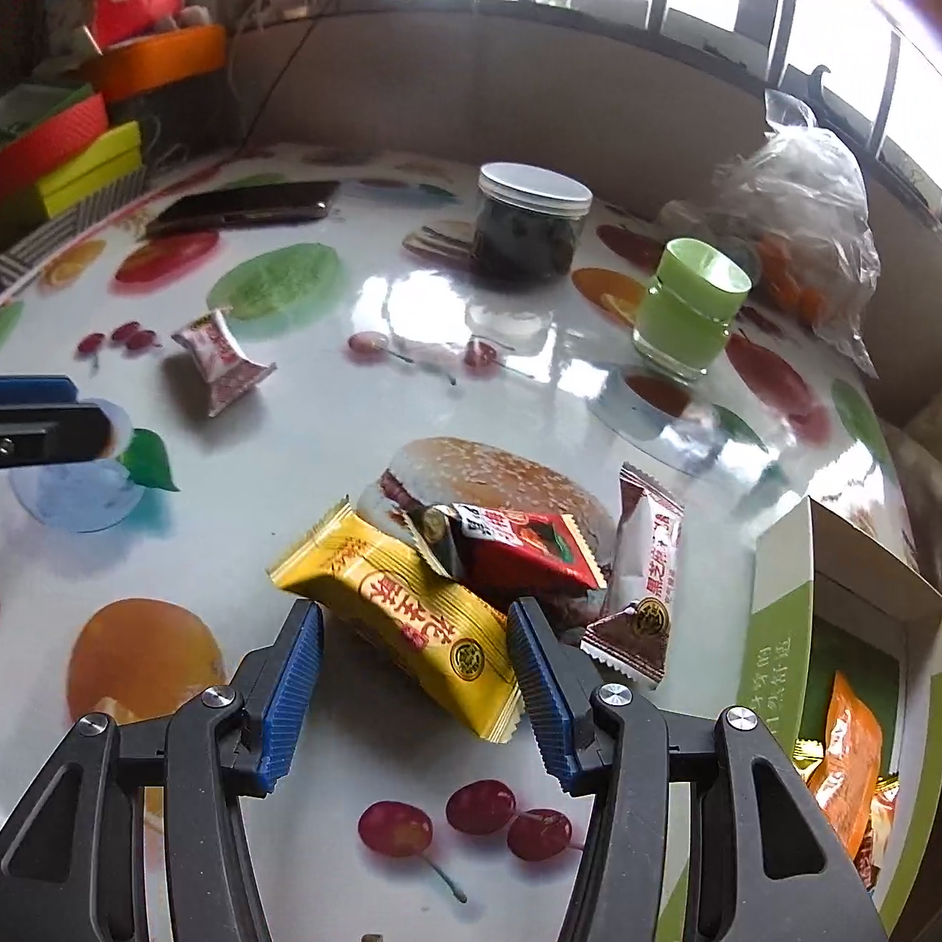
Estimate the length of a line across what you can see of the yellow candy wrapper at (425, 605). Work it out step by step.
Actual span ≈ 2.6 cm
Opposite edges: (390, 653), (446, 579)
Span in pixels = √((446 − 390)² + (653 − 579)²) = 93 px
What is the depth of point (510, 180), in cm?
20.9
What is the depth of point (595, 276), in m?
0.26
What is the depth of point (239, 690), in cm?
7.9
